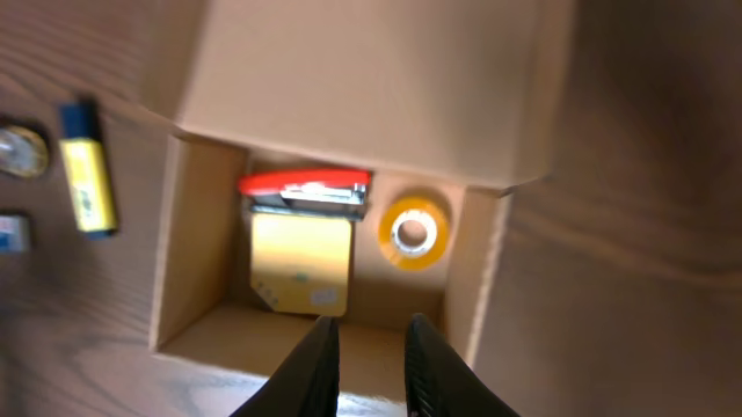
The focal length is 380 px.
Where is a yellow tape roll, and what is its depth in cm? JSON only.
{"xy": [410, 256], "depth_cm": 29.9}
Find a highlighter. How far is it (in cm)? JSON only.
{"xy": [81, 145], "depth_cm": 30.8}
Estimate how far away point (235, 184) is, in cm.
29.9
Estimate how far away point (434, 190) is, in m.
0.306
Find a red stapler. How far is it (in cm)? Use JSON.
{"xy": [322, 192], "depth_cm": 29.7}
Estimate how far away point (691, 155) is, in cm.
29.1
